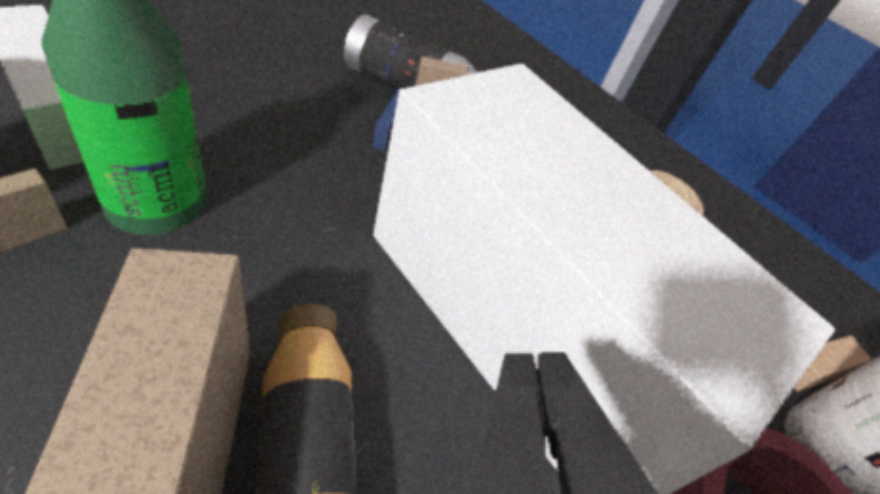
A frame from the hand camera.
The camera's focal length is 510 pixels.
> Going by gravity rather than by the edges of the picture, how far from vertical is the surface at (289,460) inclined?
69 deg
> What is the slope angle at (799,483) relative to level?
90 deg
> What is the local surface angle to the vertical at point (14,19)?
90 deg
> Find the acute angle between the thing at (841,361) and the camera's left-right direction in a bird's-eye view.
16 deg
